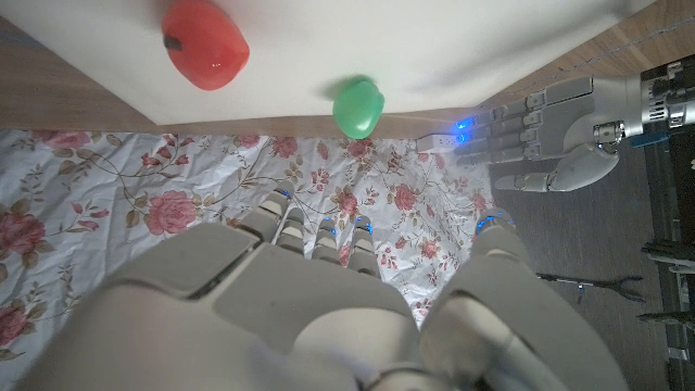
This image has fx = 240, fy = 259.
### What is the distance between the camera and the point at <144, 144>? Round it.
Roughly 0.46 meters.

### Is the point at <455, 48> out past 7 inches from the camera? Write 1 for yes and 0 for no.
1

